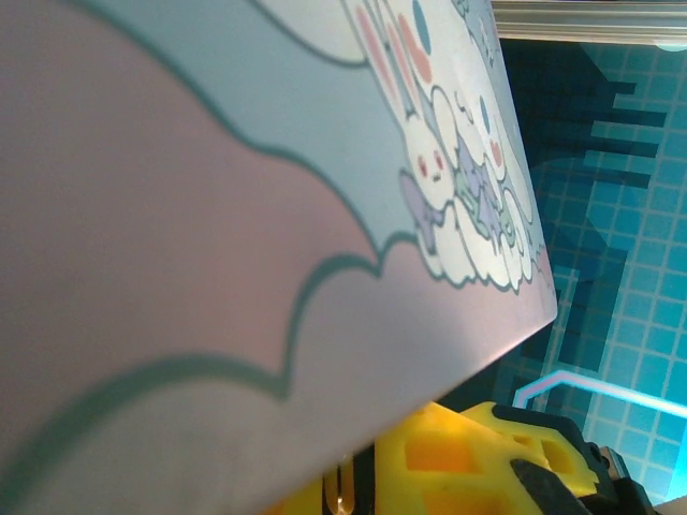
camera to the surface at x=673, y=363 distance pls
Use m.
Approximately 0.549m.
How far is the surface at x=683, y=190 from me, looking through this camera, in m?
Approximately 0.556m.
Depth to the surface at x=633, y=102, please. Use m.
Approximately 0.579m.
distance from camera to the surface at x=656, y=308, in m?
Approximately 0.559m.
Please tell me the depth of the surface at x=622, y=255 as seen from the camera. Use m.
Approximately 0.576m.
